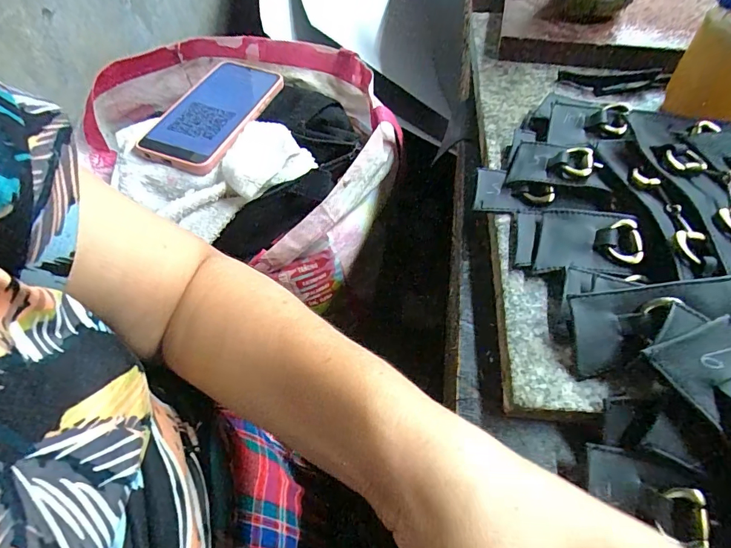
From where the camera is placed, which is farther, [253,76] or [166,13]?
[166,13]

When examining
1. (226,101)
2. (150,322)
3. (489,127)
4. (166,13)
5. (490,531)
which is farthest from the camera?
(166,13)

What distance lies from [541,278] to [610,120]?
13.3 centimetres

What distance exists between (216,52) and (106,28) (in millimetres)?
210

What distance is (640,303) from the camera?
0.678 ft

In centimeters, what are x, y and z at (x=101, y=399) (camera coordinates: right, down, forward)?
(-12.2, 5.8, 19.7)

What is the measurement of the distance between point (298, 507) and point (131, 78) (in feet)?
1.65

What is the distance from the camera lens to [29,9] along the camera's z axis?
1.635 ft

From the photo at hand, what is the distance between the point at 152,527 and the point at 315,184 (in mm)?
277

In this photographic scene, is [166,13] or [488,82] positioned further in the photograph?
[166,13]

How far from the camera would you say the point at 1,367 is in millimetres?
161

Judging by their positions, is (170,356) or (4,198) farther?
(170,356)

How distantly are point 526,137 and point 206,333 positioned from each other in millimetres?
248

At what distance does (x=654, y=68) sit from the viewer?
339 millimetres

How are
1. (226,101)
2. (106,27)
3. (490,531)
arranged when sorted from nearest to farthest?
(490,531) < (226,101) < (106,27)

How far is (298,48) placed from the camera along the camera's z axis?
52.1 cm

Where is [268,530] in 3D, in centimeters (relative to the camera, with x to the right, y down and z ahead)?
(-6.3, 16.7, 27.8)

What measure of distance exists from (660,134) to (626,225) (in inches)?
3.17

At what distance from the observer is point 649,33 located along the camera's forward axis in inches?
14.11

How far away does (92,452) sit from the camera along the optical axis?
0.18 m

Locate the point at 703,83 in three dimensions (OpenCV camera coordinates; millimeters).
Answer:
(232, -131, 292)

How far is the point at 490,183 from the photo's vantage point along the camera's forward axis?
11.06 inches

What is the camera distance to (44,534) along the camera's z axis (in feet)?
0.56
